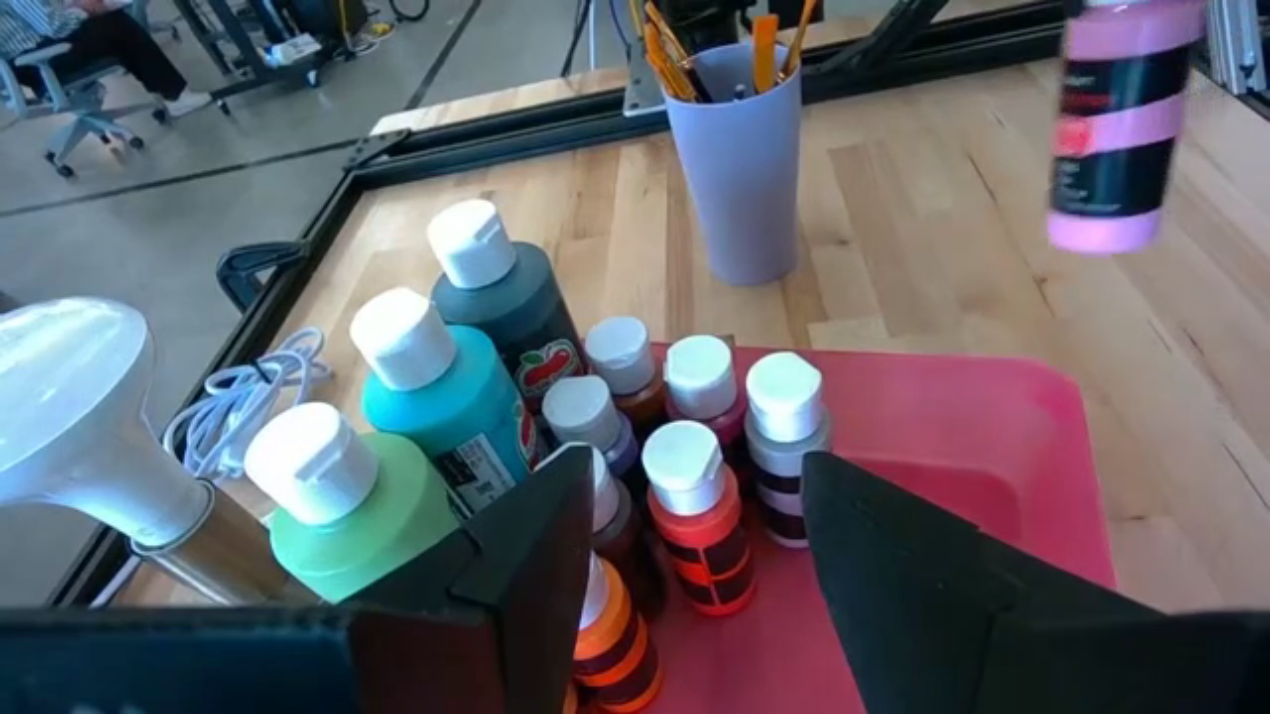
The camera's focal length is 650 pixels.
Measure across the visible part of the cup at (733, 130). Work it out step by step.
True size ~ 14.4 cm
Opposite edges: (733, 44), (733, 284)
Size in the image = 284 - 44 = 240 px
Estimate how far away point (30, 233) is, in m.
3.15
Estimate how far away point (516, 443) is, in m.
0.23
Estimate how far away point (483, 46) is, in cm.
360.5
